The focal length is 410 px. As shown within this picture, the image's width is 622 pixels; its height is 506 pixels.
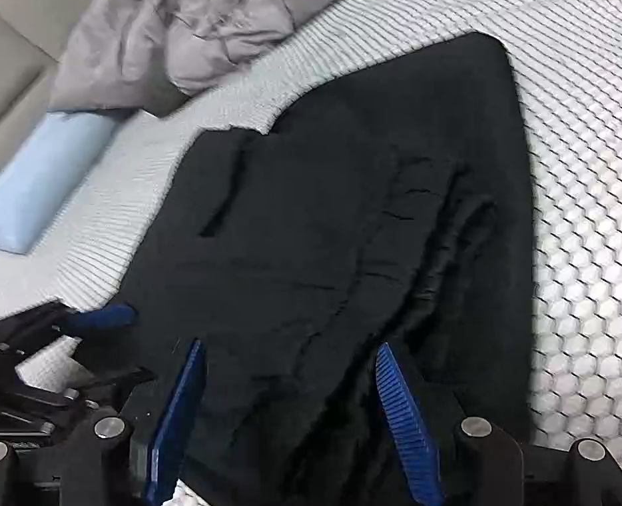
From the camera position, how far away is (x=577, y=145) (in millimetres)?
176

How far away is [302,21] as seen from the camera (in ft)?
1.76

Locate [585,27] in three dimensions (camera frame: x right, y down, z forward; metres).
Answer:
(0.202, -0.160, 0.217)

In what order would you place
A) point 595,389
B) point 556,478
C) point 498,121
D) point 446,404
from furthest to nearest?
1. point 498,121
2. point 595,389
3. point 446,404
4. point 556,478

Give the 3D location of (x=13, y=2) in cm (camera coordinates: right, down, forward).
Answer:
(-115.4, -98.8, 107.9)

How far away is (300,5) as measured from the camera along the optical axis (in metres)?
0.53

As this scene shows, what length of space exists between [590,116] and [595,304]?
11.4 centimetres

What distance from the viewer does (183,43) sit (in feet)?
2.02

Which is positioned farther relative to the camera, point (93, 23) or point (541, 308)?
point (93, 23)

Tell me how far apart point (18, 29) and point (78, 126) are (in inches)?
34.76

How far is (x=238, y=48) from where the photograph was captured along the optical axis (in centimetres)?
57.2

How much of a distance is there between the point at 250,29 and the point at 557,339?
59.5 cm

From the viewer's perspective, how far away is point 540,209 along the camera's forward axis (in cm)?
17.0

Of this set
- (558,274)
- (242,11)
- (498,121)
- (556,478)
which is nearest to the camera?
(556,478)

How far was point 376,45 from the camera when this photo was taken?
379mm

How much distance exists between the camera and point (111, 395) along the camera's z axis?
7.59 inches

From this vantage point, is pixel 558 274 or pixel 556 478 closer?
pixel 556 478

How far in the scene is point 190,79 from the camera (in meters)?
0.61

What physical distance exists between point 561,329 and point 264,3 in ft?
1.99

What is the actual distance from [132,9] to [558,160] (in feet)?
3.03

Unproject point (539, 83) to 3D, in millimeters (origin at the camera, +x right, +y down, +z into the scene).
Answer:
(145, -104, 215)

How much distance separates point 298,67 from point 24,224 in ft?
2.18

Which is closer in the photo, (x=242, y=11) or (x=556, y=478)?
(x=556, y=478)
